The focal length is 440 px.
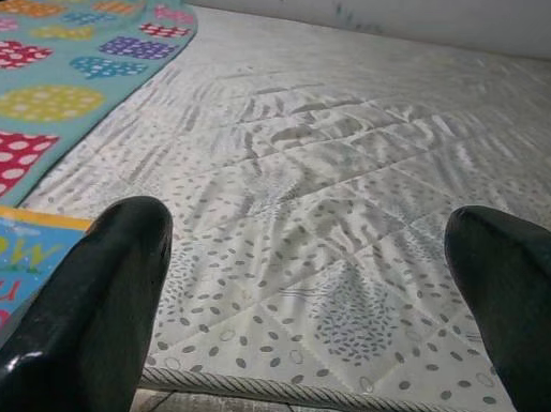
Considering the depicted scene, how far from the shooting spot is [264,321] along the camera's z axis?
0.32 m

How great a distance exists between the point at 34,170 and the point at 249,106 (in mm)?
343

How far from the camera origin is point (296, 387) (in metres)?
0.28

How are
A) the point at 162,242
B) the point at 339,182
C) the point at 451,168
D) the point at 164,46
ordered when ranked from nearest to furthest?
the point at 162,242 → the point at 339,182 → the point at 451,168 → the point at 164,46

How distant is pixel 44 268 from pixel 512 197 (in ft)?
1.73

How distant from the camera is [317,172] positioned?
0.53 metres

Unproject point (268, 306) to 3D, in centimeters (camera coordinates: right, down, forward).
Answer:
(-0.5, 7.8, 33.7)

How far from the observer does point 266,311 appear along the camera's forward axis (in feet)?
1.09

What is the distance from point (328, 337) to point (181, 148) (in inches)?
12.77

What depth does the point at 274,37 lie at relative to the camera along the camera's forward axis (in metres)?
1.17

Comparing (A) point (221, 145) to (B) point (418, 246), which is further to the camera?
(A) point (221, 145)

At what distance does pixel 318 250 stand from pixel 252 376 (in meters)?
0.15

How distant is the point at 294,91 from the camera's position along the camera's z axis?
2.594 feet

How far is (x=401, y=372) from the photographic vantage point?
299 mm

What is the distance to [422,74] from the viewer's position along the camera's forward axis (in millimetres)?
1059

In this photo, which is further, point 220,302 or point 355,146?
point 355,146

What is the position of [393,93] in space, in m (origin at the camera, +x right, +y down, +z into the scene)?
(0.241, -0.228, 0.870)

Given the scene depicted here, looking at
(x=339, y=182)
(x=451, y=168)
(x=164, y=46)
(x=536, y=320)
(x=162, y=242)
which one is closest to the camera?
(x=536, y=320)

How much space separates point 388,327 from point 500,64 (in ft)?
4.12

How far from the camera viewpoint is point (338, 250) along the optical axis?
0.41 metres

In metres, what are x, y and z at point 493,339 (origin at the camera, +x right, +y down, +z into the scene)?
(0.042, 0.026, 0.084)

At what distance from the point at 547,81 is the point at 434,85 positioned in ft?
1.50

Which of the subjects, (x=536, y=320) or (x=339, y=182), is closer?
(x=536, y=320)
